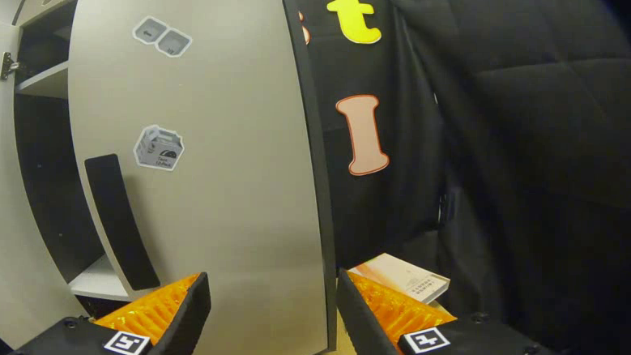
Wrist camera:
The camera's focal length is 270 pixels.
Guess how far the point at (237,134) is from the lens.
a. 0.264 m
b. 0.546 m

a. 0.264 m

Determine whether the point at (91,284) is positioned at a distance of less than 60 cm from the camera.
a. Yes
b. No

a. Yes

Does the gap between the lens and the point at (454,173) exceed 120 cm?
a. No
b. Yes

a. No

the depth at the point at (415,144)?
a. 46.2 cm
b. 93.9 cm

b. 93.9 cm

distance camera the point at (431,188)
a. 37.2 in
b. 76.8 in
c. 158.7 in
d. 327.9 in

a. 37.2 in

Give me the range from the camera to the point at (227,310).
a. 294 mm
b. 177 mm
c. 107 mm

a. 294 mm

